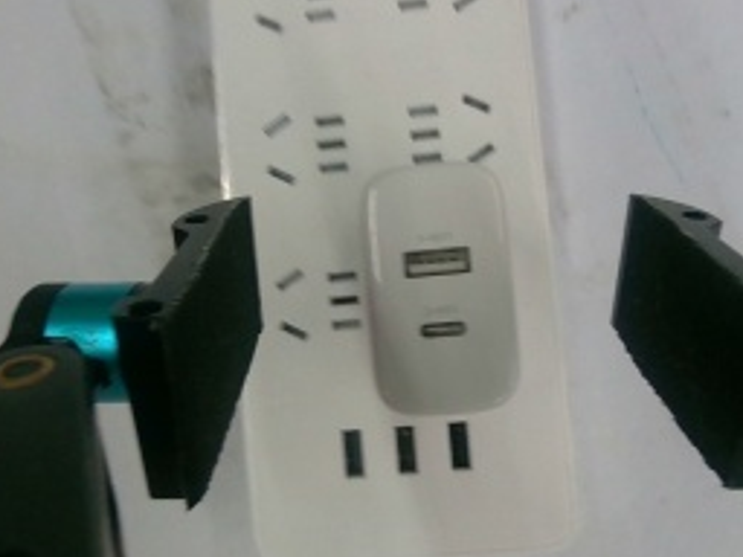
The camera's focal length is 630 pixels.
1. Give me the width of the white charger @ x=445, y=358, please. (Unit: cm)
3.7 centimeters.
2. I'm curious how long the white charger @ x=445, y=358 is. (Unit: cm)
6.5 centimeters.
